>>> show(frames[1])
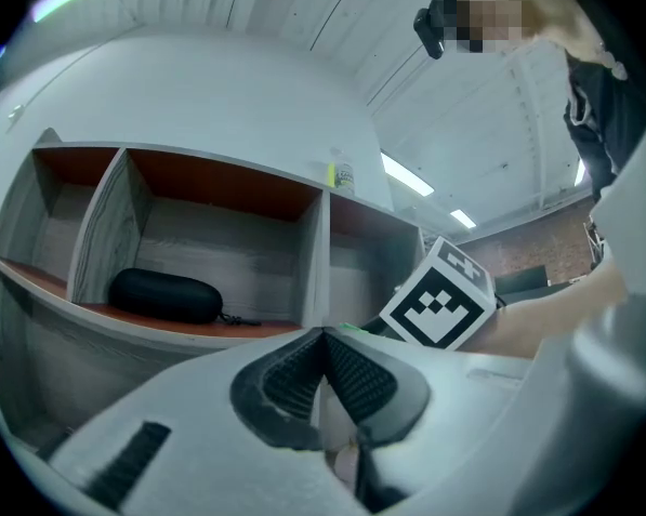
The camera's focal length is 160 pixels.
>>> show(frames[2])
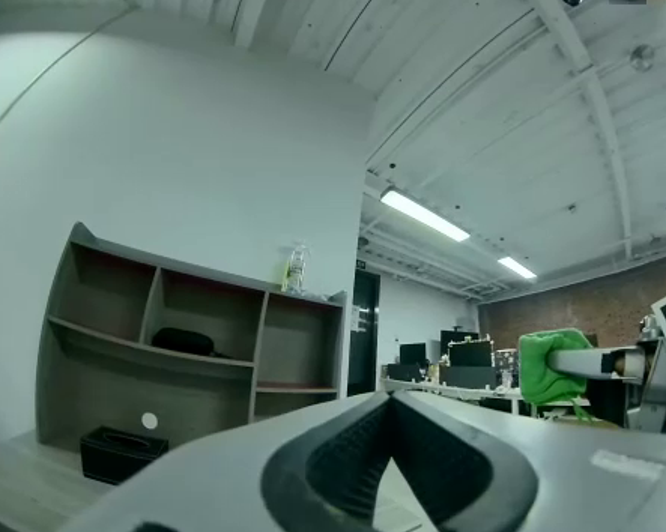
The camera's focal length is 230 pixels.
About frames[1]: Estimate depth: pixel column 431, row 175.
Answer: Approx. 211.5 centimetres.
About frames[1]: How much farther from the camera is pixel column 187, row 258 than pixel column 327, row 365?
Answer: Approx. 13.2 centimetres.
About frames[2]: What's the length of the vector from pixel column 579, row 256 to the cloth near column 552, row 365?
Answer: Approx. 483.3 centimetres.
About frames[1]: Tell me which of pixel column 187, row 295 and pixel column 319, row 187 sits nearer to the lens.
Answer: Pixel column 187, row 295.
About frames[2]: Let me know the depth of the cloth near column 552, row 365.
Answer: Approx. 16.2 centimetres.
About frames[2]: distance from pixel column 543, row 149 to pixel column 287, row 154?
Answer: Approx. 221.4 centimetres.
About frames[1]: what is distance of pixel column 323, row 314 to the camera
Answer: Approx. 19.6 centimetres.
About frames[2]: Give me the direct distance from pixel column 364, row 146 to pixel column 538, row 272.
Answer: Approx. 463.9 centimetres.
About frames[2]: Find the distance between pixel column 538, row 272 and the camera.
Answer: Approx. 347.5 centimetres.
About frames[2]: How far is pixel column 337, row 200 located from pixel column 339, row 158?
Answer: Approx. 27.6 centimetres.
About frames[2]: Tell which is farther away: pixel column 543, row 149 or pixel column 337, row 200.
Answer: Pixel column 543, row 149.
